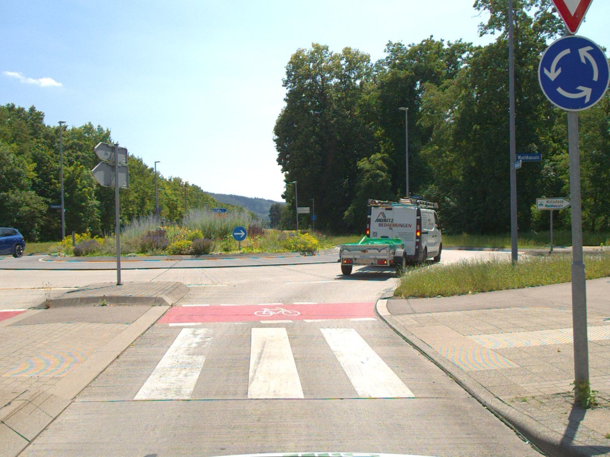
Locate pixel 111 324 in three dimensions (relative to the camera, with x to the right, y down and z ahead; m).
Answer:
(-2.88, 1.36, 9.11)

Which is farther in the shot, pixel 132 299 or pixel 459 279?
pixel 459 279

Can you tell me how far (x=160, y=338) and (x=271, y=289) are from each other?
6.15m

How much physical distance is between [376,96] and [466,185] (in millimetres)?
24974

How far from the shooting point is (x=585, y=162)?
50744 mm

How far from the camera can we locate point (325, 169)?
79015mm

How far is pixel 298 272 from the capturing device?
18314 mm

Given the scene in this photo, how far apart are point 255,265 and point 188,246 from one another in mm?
4238

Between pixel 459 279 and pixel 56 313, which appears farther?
pixel 459 279

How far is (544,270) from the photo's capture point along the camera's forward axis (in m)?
15.1

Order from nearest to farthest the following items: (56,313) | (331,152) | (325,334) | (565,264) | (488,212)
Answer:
1. (325,334)
2. (56,313)
3. (565,264)
4. (488,212)
5. (331,152)

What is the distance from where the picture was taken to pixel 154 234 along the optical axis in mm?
26267

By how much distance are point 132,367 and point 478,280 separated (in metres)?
8.99

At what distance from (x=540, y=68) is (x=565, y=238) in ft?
126

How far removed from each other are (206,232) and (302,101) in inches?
1891

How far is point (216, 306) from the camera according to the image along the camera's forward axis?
1123cm

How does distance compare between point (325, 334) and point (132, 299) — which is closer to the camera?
point (325, 334)

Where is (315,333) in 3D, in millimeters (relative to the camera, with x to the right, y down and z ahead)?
(148, 1410, 8689)

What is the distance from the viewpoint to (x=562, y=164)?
4953cm

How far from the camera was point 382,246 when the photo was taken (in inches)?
649

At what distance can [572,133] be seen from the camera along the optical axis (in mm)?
47076

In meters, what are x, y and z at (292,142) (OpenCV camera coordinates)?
(-1.36, -9.31, 69.78)

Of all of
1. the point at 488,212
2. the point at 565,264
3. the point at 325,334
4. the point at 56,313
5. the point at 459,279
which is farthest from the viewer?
the point at 488,212
